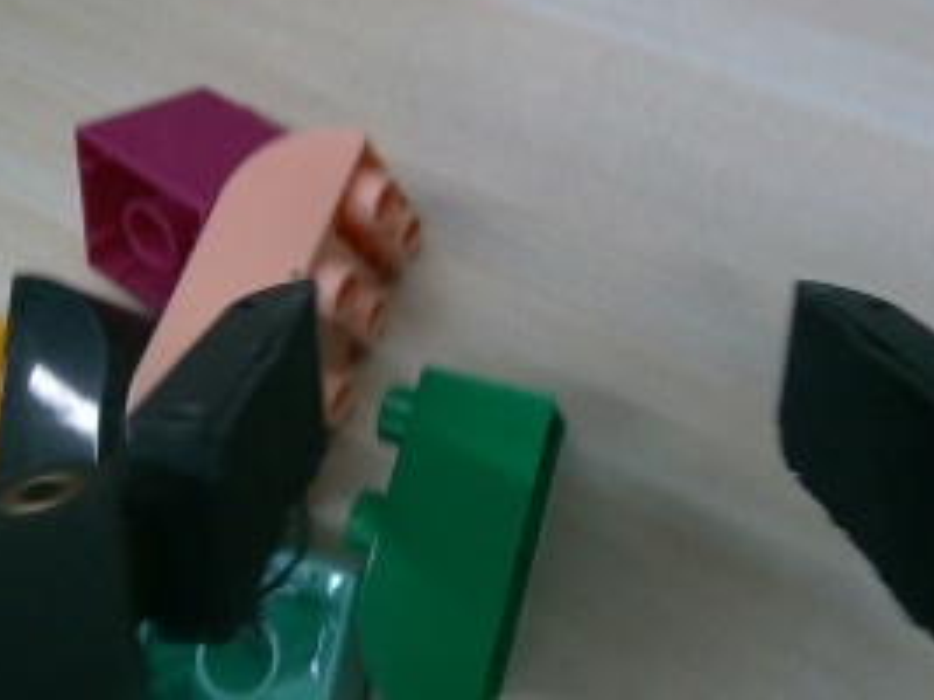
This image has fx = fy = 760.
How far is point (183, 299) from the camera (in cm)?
11.7
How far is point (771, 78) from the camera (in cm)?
14.7
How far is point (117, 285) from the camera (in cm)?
14.5
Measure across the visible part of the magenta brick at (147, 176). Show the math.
Real size ≈ 3.9 cm
Edge pixels: (92, 259), (205, 91)
Size in the image = sqrt((205 - 92)^2 + (259 - 91)^2) = 202 px
